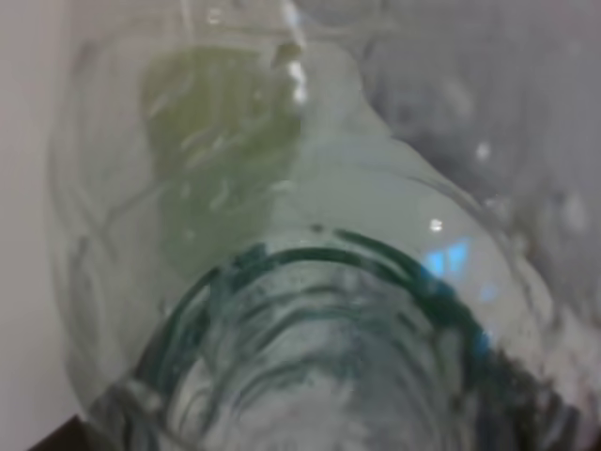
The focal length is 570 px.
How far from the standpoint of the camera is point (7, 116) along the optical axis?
0.29 metres

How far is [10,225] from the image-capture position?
26.9 cm

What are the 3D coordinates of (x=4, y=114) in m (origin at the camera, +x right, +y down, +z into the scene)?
(-0.152, -0.057, 0.295)

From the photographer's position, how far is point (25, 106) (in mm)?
299

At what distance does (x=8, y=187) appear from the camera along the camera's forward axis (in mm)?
278

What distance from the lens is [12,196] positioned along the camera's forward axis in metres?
0.28

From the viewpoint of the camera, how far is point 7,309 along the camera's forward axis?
0.25 m

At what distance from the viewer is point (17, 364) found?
0.24 meters

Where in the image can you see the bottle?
(309, 281)

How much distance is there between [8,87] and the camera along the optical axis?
30.1cm
